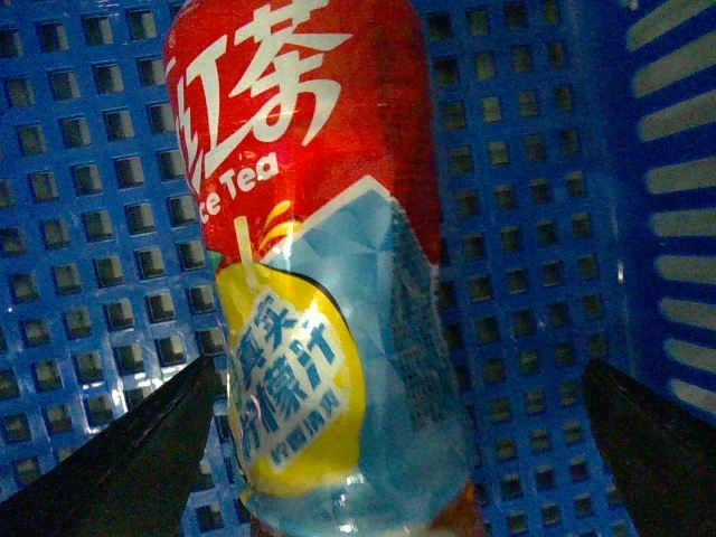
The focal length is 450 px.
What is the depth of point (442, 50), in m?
0.145
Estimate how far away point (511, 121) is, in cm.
14.9
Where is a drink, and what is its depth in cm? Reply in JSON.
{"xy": [302, 100], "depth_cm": 8.4}
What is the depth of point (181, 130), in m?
0.098
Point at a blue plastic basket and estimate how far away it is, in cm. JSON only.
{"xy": [573, 263], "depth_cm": 15.4}
